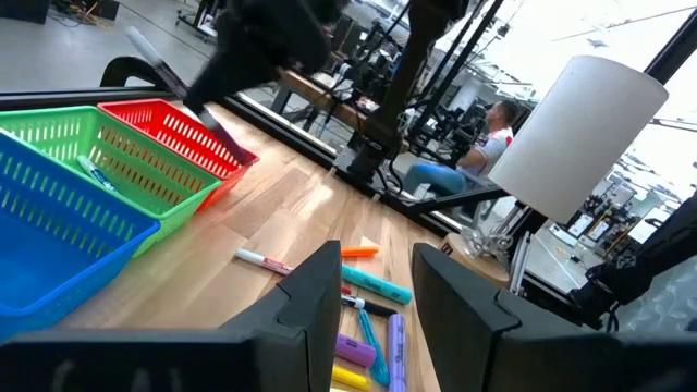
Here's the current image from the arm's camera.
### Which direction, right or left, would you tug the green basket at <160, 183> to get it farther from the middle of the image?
left

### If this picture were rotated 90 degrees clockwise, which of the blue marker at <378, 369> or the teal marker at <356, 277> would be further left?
the blue marker

